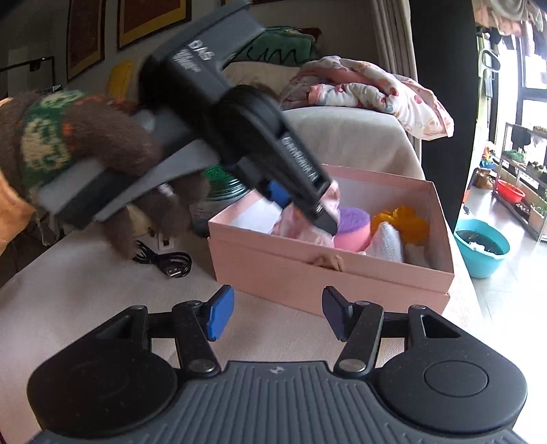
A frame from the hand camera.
What distance is the purple-and-pink sponge seen at <353, 225> from the camera at?
a. 102.0 centimetres b. 211.1 centimetres c. 23.8 centimetres d. 49.3 centimetres
Answer:
c.
Please tell me the depth of the spot at <455, 80> as seen from the camera.
a. 30.0 centimetres b. 62.4 centimetres c. 129.8 centimetres
Answer:
b.
The spot at <494, 211> vs the spot at <276, 116>, which is nearer the lens?
a. the spot at <494, 211> b. the spot at <276, 116>
Answer:
b.
How far away from the viewer does the spot at <385, 57> sit?
a. 254.8 centimetres b. 100.5 centimetres c. 160.0 centimetres d. 63.1 centimetres
Answer:
d.
Which is the more faraway one, the spot at <174, 275> or the spot at <282, 324>?
a. the spot at <174, 275> b. the spot at <282, 324>
Answer:
a.
